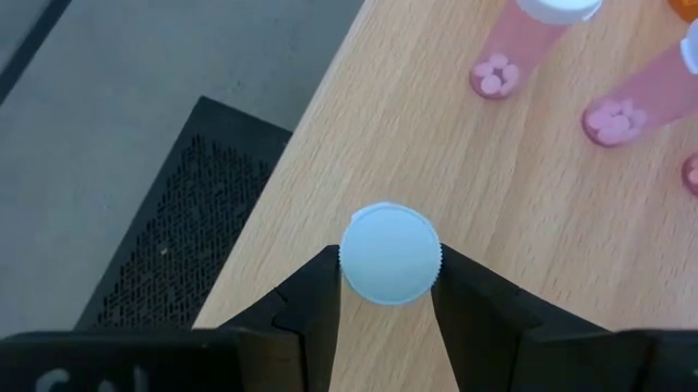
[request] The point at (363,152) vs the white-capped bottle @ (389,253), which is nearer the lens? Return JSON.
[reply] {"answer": "white-capped bottle @ (389,253)"}
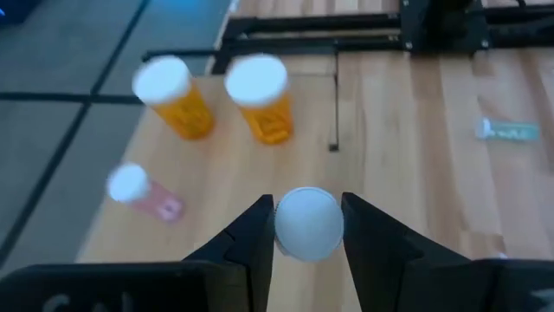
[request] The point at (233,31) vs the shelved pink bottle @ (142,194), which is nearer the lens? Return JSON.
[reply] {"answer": "shelved pink bottle @ (142,194)"}
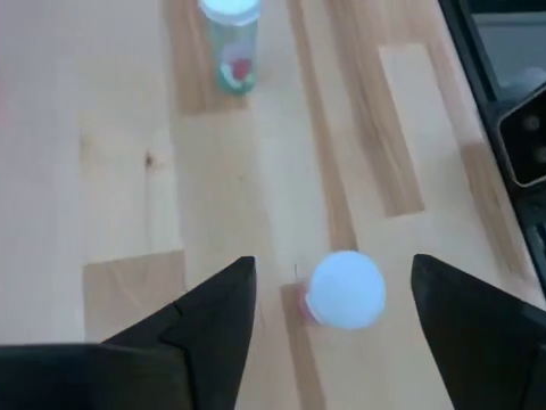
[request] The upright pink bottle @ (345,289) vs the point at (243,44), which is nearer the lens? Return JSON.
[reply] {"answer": "upright pink bottle @ (345,289)"}
